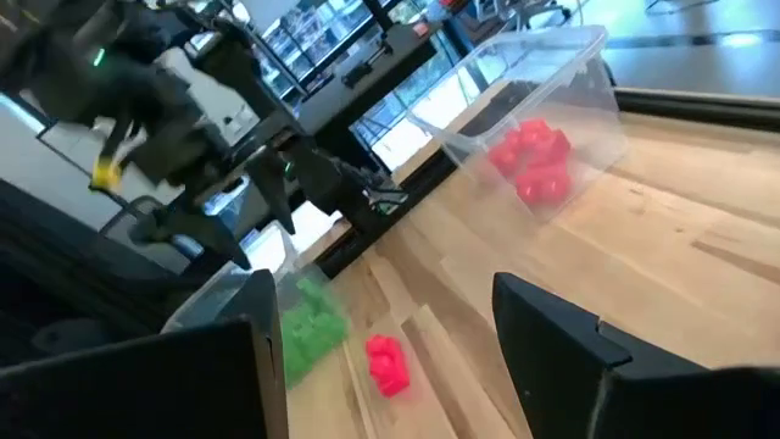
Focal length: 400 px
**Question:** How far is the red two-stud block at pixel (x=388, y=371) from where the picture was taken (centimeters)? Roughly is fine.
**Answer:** 42

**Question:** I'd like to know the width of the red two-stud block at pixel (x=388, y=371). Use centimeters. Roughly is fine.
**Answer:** 4

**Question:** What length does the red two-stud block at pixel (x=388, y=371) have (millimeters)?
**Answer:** 65

